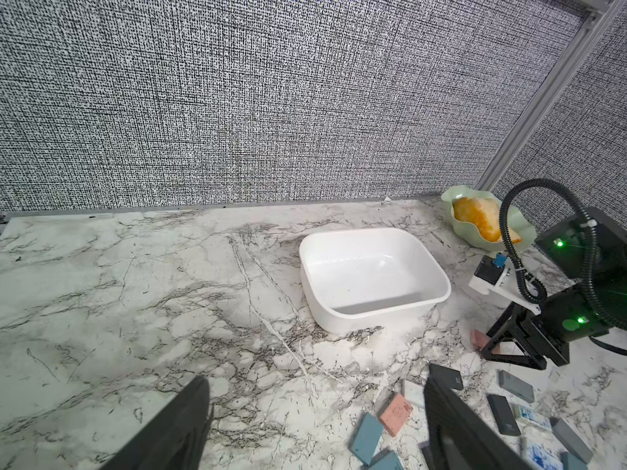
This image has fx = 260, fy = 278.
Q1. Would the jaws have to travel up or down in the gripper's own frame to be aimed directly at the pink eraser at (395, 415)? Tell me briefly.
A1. You'd move down.

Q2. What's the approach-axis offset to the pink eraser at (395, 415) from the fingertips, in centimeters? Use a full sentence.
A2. The fingertips would draw level with the pink eraser at (395, 415) after a forward move of 13.8 centimeters.

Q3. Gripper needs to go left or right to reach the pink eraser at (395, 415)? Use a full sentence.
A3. Relative to the gripper, the pink eraser at (395, 415) is on the right.

